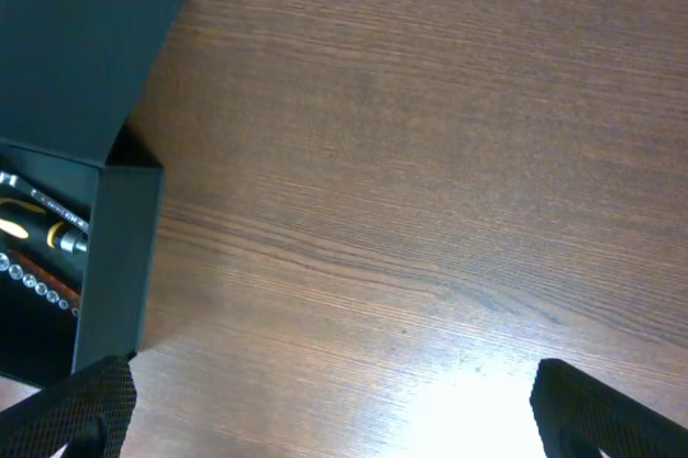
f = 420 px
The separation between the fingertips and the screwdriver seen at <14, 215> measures 38.2 centimetres.
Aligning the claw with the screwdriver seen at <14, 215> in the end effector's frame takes 27.8 centimetres left and 6.7 centimetres down.
